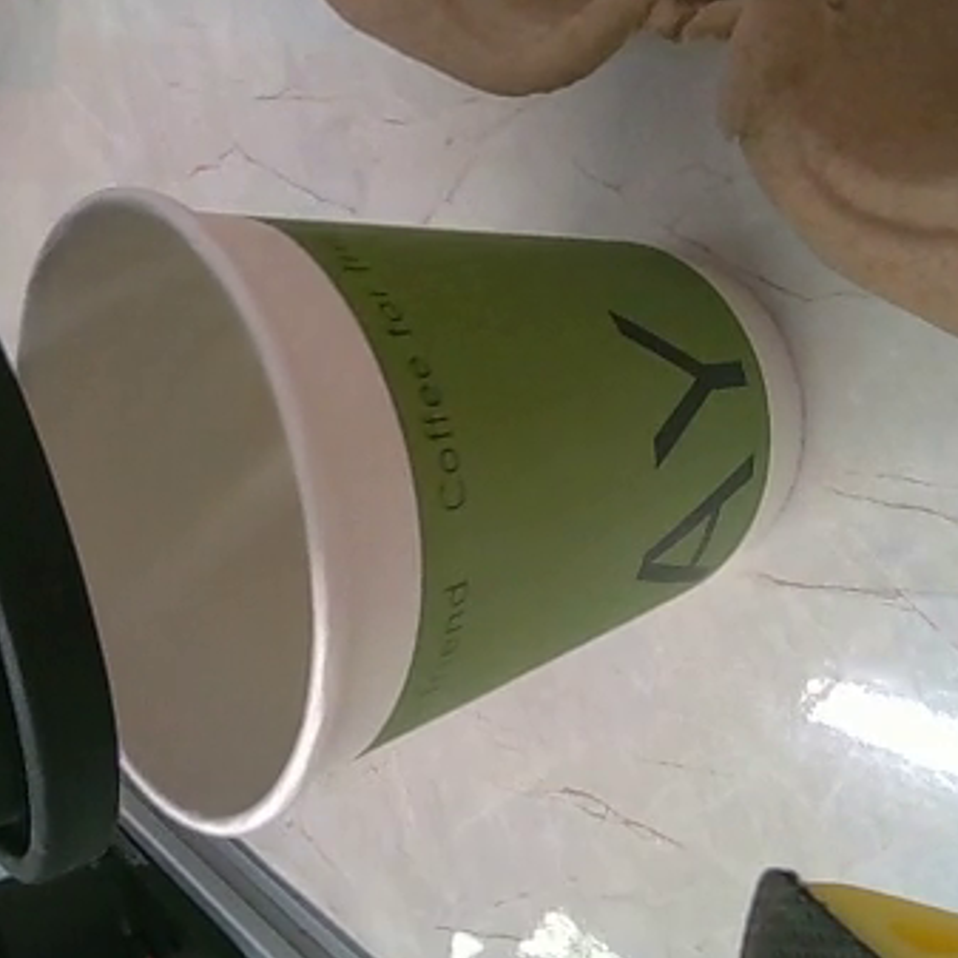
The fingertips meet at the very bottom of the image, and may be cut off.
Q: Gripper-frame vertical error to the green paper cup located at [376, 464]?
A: 1.0 inches up
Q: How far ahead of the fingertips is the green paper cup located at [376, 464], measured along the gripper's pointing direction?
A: 1.8 inches
